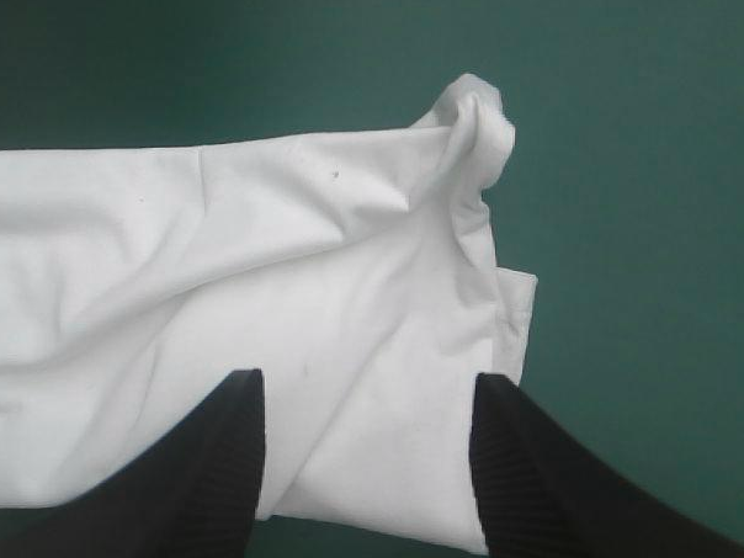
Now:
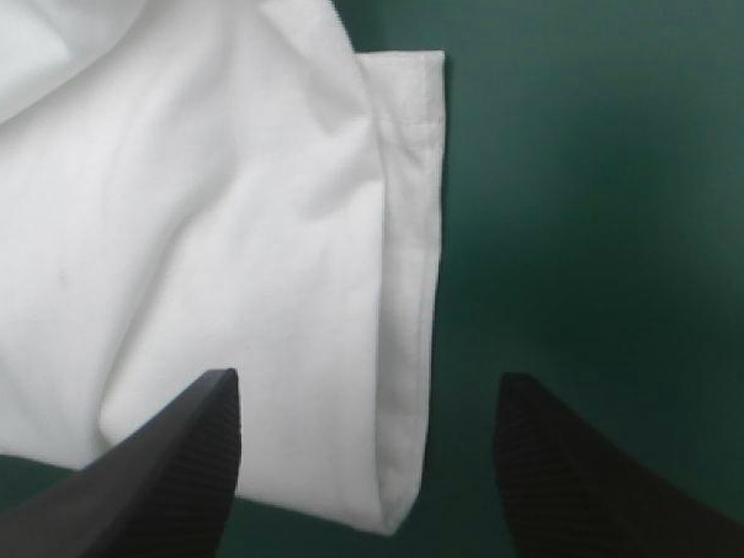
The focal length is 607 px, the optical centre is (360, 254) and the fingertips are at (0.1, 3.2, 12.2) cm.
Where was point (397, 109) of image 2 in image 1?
[513, 301]
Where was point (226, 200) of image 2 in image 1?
[396, 337]
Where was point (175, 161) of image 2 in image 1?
[385, 310]
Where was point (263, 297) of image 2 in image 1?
[416, 400]
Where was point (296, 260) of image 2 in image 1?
[438, 379]
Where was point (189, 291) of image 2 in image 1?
[376, 390]
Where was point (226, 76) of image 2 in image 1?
[413, 265]
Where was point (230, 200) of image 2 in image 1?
[399, 337]
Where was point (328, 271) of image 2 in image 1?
[458, 388]
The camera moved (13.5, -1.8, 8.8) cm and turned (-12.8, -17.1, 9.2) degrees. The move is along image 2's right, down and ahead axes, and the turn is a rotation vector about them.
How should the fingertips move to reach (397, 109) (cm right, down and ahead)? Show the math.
Match in image 1: (513, 301)
Lens distortion: small
Corrected for the turn = (513, 301) rotated by (12.8, 17.1, -9.2) degrees = (727, 116)
Parallax in x = 727 - 397 = 330 px
Pixels from centre = 727 - 360 = 367 px
Depth = (focal length * move right - pixels from centre * move ahead) / parallax = (607 * 13.5 - 367 * 8.8) / 330 = (8194.5 - 3229.6) / 330 = 4964.9 / 330 = 15.0 cm
Right of the camera = (x - centre x) * depth / focal length = (397 - 360) * 15.0 / 607 = 0.9 cm
Down from the camera = (y - centre y) * depth / focal length = (109 - 254) * 15.0 / 607 = -3.6 cm
From the fingertips = (right, down, depth) - fingertips = (0.9, -3.6, 15.0) - (0.1, 3.2, 12.2) = (0.8, -6.8, 2.8) cm
Between the fingers? no
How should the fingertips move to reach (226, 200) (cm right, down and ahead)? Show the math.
Match in image 1: (396, 337)
Lens distortion: small
Corrected for the turn = (396, 337) rotated by (12.8, 17.1, -9.2) degrees = (589, 179)
Parallax in x = 589 - 226 = 363 px
Pixels from centre = 589 - 360 = 229 px
Depth = (focal length * move right - pixels from centre * move ahead) / parallax = (607 * 13.5 - 229 * 8.8) / 363 = (8194.5 - 2015.2) / 363 = 6179.3 / 363 = 17.0 cm
Right of the camera = (x - centre x) * depth / focal length = (226 - 360) * 17.0 / 607 = -3.8 cm
Down from the camera = (y - centre y) * depth / focal length = (200 - 254) * 17.0 / 607 = -1.5 cm
From the fingertips = (right, down, depth) - fingertips = (-3.8, -1.5, 17.0) - (0.1, 3.2, 12.2) = (-3.9, -4.7, 4.8) cm
Between the fingers? no
